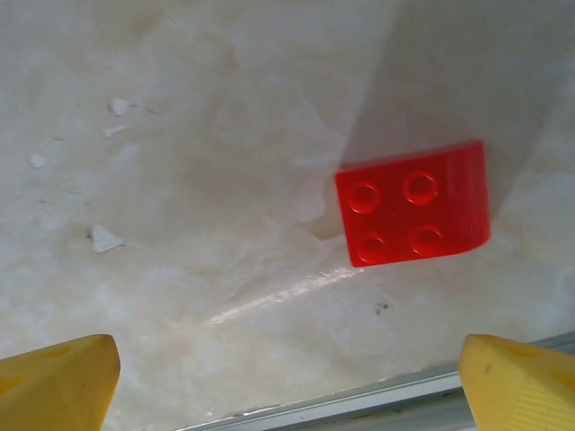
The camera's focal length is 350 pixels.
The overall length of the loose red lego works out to 1.9 in.
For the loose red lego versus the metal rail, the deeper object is the metal rail.
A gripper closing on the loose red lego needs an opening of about 1.2 in.
